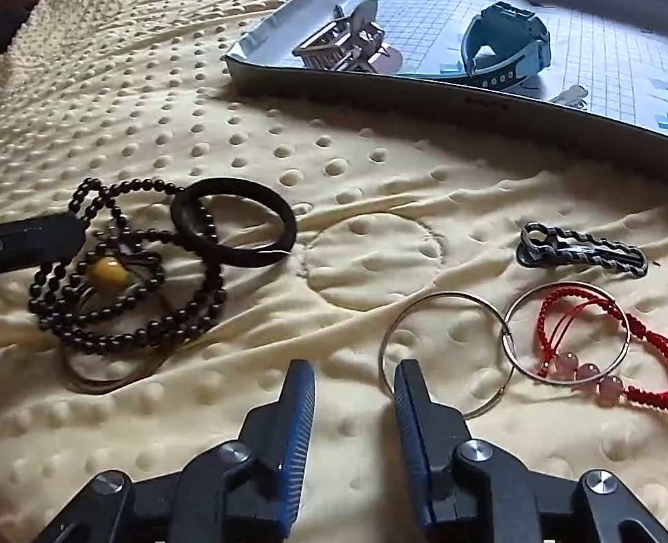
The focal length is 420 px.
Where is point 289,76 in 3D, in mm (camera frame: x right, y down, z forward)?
(-28, -116, 230)

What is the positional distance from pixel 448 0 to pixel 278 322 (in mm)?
324

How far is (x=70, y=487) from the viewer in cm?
10.7

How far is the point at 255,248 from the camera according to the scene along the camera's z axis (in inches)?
6.55

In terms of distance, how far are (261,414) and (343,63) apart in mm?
202

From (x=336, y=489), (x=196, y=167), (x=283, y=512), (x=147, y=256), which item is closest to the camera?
(x=283, y=512)

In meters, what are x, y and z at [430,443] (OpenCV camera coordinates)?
(0.020, 0.037, 0.083)

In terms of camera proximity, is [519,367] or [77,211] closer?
[519,367]

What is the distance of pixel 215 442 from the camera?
0.387ft

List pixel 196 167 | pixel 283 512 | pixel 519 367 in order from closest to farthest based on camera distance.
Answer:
pixel 283 512, pixel 519 367, pixel 196 167

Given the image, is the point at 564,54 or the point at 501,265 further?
the point at 564,54

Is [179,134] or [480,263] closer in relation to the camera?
[480,263]

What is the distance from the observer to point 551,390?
4.27 inches

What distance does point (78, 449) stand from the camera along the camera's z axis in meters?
0.118

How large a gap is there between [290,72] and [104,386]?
0.637 feet

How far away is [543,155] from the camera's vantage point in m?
0.180

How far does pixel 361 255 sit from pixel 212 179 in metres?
0.079

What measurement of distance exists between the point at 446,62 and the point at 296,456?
257mm

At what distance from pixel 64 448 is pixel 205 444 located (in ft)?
0.195

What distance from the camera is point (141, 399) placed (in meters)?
0.132

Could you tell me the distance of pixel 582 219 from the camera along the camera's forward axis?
0.154 m

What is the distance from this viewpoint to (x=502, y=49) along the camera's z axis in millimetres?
218

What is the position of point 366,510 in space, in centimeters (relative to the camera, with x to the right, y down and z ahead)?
(0.8, 6.1, 9.3)
